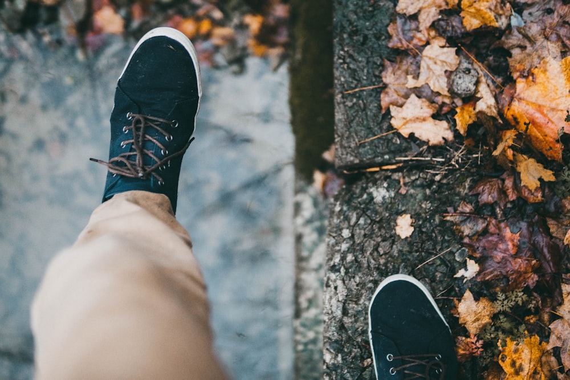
Need depth of the thin twig at (x=481, y=66) from the camera. Measure in millimetres. Number only.
Answer:
551
Need depth of the yellow leaf at (x=420, y=121) from the camera. Measure in millimetres. Number only.
Answer:
564
Need depth of the white rubber sole at (x=182, y=42) from the camera. Measure in millimetres. Number only.
Answer:
599
Need depth of the canvas shoe upper at (x=153, y=114) from the camera. Measure in millimetres. Number only.
Answer:
585
